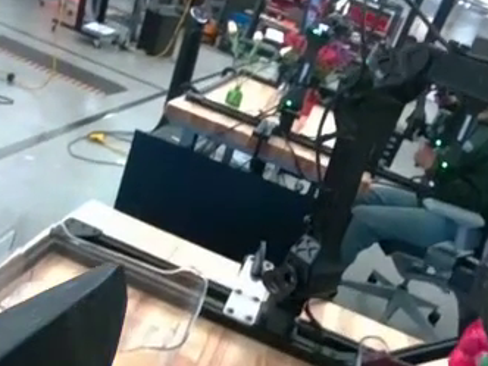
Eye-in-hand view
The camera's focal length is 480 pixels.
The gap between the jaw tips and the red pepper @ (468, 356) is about 444 millimetres.
